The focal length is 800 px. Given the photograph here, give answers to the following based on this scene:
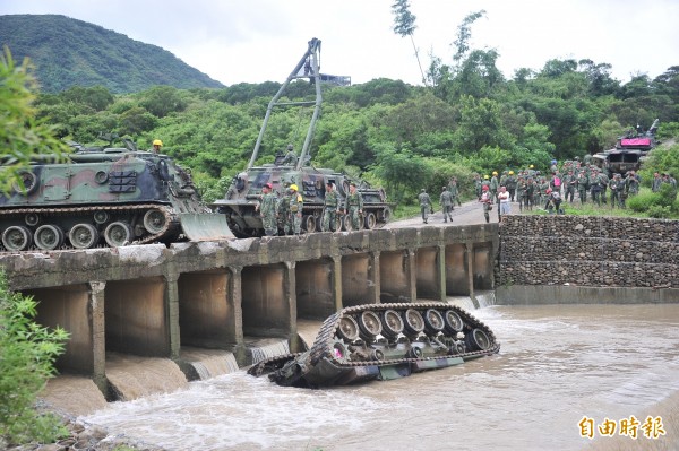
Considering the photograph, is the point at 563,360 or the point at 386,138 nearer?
the point at 563,360

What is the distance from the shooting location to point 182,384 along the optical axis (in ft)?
49.8

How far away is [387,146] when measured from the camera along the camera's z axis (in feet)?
150

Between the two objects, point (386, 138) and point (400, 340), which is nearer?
point (400, 340)

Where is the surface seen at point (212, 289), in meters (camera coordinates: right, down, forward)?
(-2.90, 1.47, 18.25)

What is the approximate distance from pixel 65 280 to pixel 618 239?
19.5 metres

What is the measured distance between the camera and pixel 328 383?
15.2 metres

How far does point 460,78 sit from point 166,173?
42.2 metres

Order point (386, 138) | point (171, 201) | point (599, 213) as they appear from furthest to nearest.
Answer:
point (386, 138) > point (599, 213) > point (171, 201)

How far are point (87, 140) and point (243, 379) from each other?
1446 inches

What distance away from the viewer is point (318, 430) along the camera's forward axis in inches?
492

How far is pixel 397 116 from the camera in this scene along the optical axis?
5116 cm

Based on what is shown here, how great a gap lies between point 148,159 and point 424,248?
969 centimetres

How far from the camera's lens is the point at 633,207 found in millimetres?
31484

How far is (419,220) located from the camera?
116ft

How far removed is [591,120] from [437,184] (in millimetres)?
21601

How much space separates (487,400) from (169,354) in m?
6.24

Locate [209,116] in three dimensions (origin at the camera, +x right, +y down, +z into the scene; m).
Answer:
(-9.12, -7.64, 56.41)

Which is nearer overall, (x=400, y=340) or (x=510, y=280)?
(x=400, y=340)

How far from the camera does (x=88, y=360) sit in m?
14.0

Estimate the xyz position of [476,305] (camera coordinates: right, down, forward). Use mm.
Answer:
(4668, 2728, 27219)

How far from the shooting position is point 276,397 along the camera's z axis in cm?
1473

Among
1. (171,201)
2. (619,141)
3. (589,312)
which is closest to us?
(171,201)
